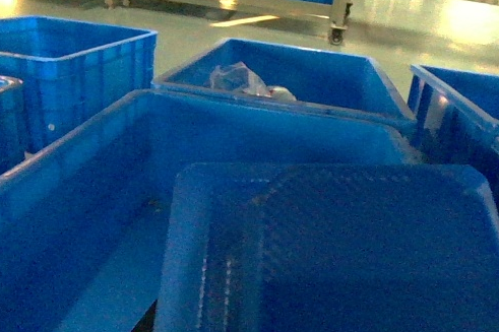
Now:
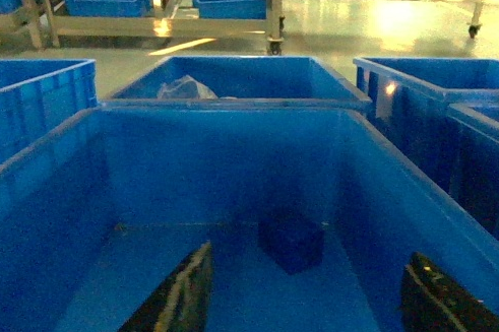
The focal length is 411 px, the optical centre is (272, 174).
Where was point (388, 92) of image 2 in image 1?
[441, 104]
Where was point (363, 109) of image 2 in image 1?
[406, 128]
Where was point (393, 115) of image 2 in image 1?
[441, 129]
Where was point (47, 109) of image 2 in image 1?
[106, 77]
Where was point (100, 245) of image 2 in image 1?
[133, 218]
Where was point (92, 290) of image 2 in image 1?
[120, 261]
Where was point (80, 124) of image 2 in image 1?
[131, 106]
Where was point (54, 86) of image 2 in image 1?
[116, 55]
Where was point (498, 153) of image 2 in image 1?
out of view
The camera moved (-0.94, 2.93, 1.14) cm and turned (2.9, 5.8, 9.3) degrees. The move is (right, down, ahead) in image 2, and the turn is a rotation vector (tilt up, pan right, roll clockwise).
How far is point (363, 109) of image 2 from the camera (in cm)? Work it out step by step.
Same point in image 1: (406, 128)
Lens distortion: small
Corrected for the turn = (406, 128) rotated by (-2.9, -5.8, -9.3) degrees = (354, 133)
Shift in y = 133 - 109 = 24 px
Pixels from centre = 133 - 174 = -41 px
Depth = (focal length * move down - pixels from centre * move ahead) / shift = (411 * 2.93 - (-41) * 1.14) / 24 = (1204.23 - (-46.74)) / 24 = 1250.97 / 24 = 52.1 cm
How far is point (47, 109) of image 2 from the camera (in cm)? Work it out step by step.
Same point in image 1: (106, 77)
Lens distortion: small
Corrected for the turn = (106, 77) rotated by (-2.9, -5.8, -9.3) degrees = (45, 127)
Shift in y = 127 - 109 = 18 px
Pixels from centre = 127 - 174 = -47 px
Depth = (focal length * move down - pixels from centre * move ahead) / shift = (411 * 2.93 - (-47) * 1.14) / 18 = (1204.23 - (-53.58)) / 18 = 1257.81 / 18 = 69.9 cm
